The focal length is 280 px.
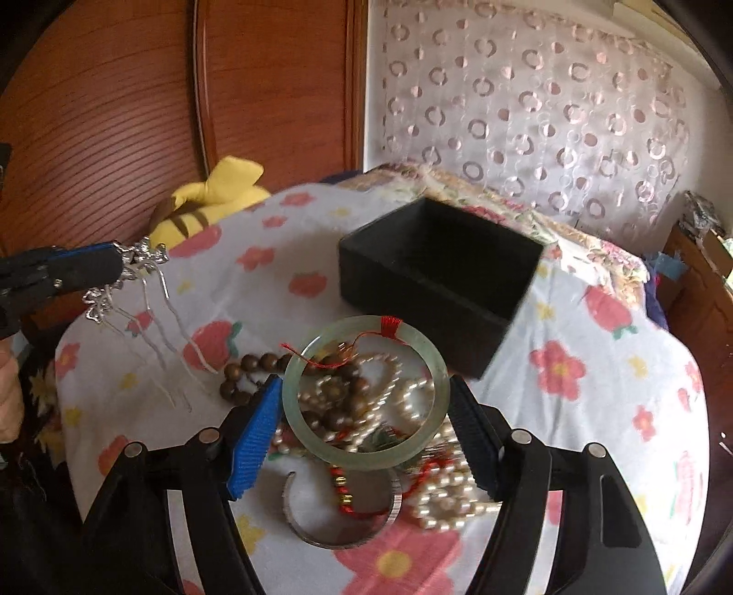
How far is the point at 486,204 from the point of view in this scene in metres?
1.079

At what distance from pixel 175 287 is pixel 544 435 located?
0.347m

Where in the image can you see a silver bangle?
[339,536]

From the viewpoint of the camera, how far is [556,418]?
0.499 feet

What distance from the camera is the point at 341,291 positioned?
8.66 inches

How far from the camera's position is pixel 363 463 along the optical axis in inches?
3.70

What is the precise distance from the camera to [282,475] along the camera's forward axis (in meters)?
0.132

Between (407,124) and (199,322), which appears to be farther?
(407,124)

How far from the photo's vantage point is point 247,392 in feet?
0.530

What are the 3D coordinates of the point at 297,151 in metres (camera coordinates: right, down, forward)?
(-0.261, -0.605, 0.943)

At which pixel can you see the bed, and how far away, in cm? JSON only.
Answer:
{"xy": [596, 412], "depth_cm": 15.0}

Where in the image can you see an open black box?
[435, 283]

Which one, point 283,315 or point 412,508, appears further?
point 283,315

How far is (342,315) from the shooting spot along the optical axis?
8.71 inches

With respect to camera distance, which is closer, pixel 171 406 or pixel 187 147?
pixel 171 406

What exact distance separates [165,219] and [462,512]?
0.708 meters

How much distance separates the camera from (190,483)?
0.051 meters

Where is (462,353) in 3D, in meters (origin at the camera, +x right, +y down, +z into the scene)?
(0.060, 0.027, 0.166)

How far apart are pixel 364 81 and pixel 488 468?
2.403 m

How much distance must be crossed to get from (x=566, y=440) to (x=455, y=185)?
125.6 centimetres
